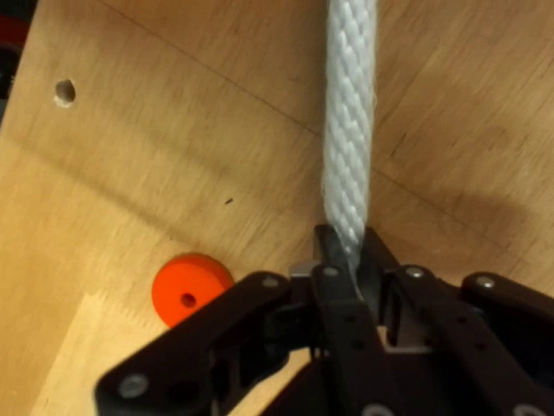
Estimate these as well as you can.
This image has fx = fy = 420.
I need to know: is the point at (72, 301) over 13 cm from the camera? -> Yes.
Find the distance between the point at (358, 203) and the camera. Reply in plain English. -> About 15.5 cm.
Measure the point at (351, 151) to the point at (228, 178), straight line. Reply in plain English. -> Looks like 5.8 cm.
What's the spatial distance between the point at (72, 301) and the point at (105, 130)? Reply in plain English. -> Somewhere around 9.3 cm.
